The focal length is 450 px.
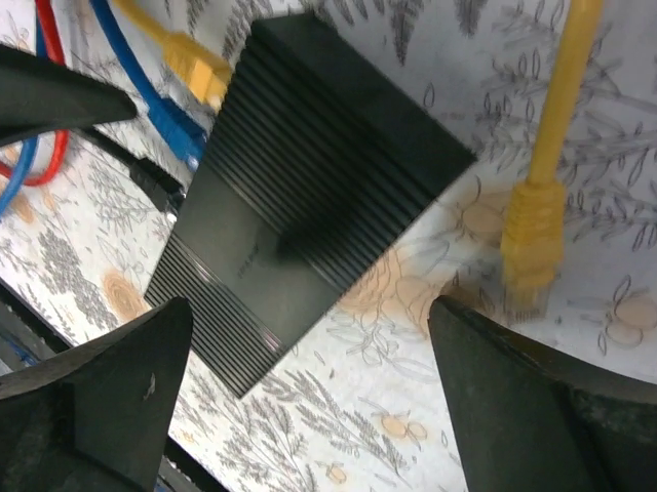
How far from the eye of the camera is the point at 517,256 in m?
0.117

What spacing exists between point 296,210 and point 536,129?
0.221ft

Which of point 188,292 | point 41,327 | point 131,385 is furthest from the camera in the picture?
point 41,327

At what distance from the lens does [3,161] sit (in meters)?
0.279

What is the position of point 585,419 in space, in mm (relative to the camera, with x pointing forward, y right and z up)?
(66, 38, -26)

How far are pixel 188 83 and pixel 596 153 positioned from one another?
12.1cm

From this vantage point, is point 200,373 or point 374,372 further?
point 200,373

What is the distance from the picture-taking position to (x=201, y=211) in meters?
0.153

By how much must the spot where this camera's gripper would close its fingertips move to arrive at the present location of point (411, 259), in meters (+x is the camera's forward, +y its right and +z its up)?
(0.002, 0.034, 0.015)

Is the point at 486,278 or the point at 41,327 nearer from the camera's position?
the point at 486,278

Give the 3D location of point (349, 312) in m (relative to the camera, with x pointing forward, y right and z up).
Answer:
(0.177, 0.008, -0.026)

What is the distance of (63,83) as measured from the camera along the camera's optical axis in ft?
0.375

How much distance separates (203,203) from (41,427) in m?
0.095

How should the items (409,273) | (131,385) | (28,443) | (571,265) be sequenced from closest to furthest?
(28,443), (131,385), (571,265), (409,273)

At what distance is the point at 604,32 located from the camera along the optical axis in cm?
10.0

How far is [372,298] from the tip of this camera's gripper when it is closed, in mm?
29

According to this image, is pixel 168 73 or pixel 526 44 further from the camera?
pixel 168 73

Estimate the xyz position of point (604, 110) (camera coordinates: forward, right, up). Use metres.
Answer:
(0.106, 0.065, 0.032)

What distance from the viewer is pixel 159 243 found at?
8.89 inches

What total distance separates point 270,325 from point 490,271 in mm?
76

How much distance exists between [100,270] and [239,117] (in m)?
0.194

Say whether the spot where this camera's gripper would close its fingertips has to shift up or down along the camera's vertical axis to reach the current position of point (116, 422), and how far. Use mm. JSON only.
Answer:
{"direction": "down", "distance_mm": 17}

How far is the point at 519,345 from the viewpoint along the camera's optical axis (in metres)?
0.098

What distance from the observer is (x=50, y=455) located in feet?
0.224

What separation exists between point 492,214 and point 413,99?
40mm

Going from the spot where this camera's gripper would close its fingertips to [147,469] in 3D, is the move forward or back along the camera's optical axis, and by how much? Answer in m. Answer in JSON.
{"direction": "back", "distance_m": 0.041}

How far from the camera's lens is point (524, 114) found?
11.5 cm
